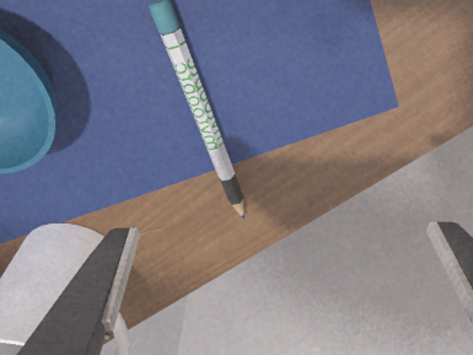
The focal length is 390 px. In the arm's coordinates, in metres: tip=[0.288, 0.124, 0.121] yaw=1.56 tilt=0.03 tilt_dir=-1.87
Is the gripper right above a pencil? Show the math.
Pencil: at (197, 98)
Where the gripper would land: (274, 93)
Gap right in the image ≈ -0.039 m
Gap up in the image ≈ 0.003 m
Image right, in the arm's axes = (cos(yaw), sin(yaw)) = (cos(1.56), sin(1.56)) = (0.011, 1.000)
Image up, in the arm's axes = (-sin(yaw), cos(yaw)) = (-1.000, 0.011)
Move = gap right × image right + gap up × image up = -0.039 × (0.011, 1.000) + 0.003 × (-1.000, 0.011) = (-0.003, -0.039) m
Goal = tip + move = (0.288, 0.124) + (-0.003, -0.039) = (0.285, 0.085) m
Distance to move = √((-0.003)² + (-0.039)²) = 0.039 m
Lined up (within 0.02 m)? 0.039 ≥ 0.02, so no
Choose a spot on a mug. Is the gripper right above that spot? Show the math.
Mug: at (32, 294)
Where the gripper would land: (274, 93)
Gap right in the image ≈ -0.137 m
Gap up in the image ≈ -0.100 m
Image right, in the arm's axes = (cos(yaw), sin(yaw)) = (cos(1.56), sin(1.56)) = (0.011, 1.000)
Image up, in the arm's axes = (-sin(yaw), cos(yaw)) = (-1.000, 0.011)
Move = gap right × image right + gap up × image up = -0.137 × (0.011, 1.000) + (-0.100) × (-1.000, 0.011) = (0.098, -0.138) m
Goal = tip + move = (0.288, 0.124) + (0.098, -0.138) = (0.386, -0.014) m
Distance to move = √(0.098² + (-0.138)²) = 0.169 m
Lined up (within 0.02 m)? 0.169 ≥ 0.02, so no
